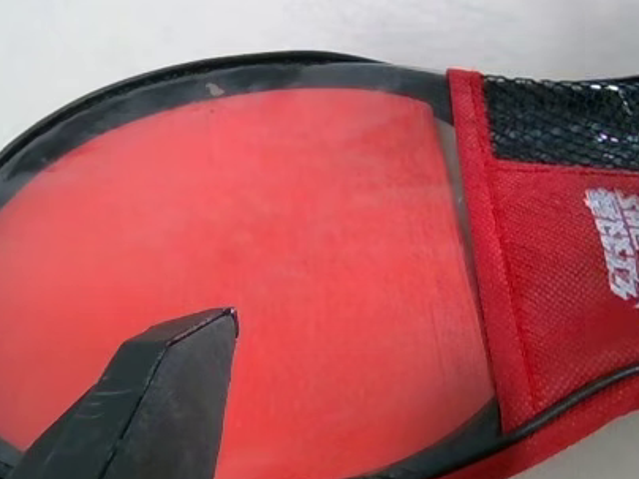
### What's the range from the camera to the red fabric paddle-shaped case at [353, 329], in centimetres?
15.3 cm

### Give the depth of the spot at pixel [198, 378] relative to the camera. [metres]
0.086 m

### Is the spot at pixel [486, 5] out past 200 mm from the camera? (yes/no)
yes

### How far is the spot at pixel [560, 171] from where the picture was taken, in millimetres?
171 mm

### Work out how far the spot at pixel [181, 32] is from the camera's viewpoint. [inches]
10.1 in

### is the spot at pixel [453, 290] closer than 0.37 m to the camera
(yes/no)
yes

